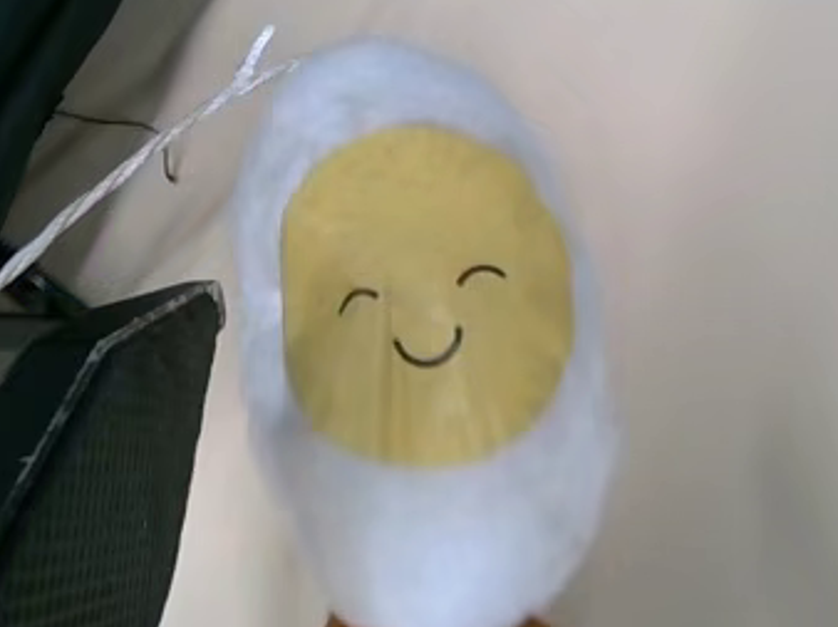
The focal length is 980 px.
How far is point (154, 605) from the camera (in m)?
0.08
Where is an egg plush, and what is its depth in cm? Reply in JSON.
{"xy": [435, 432], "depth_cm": 11.5}
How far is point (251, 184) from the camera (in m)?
0.14
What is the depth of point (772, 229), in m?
0.17
